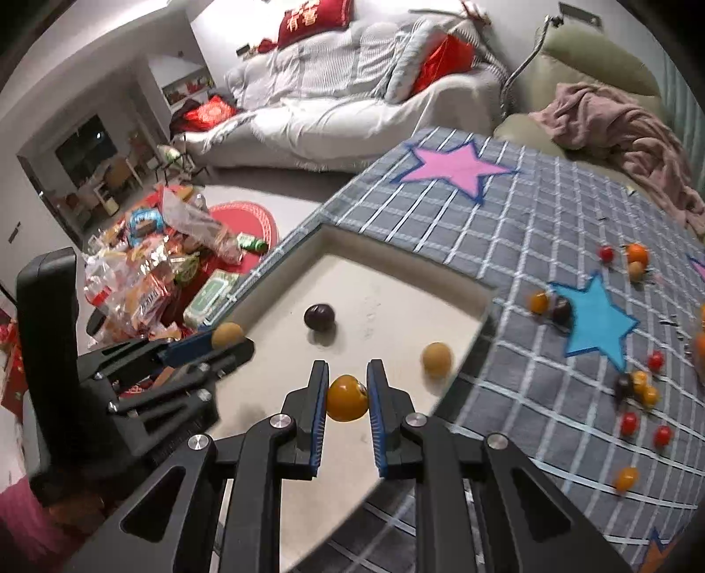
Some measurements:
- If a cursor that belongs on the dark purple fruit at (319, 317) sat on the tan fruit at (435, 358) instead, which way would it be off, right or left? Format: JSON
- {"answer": "right"}
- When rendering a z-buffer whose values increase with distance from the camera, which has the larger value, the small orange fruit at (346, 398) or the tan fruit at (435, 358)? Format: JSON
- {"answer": "the tan fruit"}
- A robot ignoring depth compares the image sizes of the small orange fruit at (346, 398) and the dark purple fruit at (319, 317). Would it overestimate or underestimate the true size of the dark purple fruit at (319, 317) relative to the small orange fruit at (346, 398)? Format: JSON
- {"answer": "underestimate"}
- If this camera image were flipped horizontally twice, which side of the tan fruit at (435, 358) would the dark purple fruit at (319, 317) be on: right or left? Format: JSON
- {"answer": "left"}
